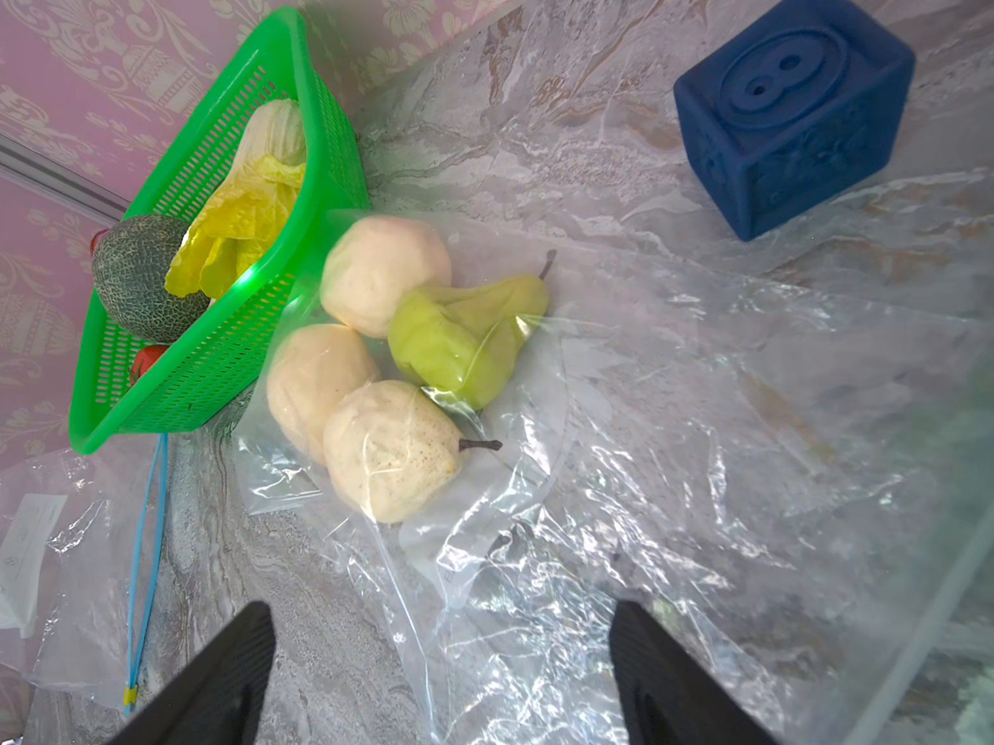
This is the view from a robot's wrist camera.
To set a cup at the far left of the pair in the image, next to which object should it go, the pear located at x=322, y=367 or the blue cube located at x=792, y=103?
the pear
If a portrait-mode effect kept the foreground crisp and blurred the background, which of the blue cube located at x=792, y=103 or the pear located at x=322, y=367 would end up blurrier?
the pear
Which side of the pear located at x=322, y=367 is the inner side, facing the blue cube located at x=792, y=103, in the image, left or right?
right
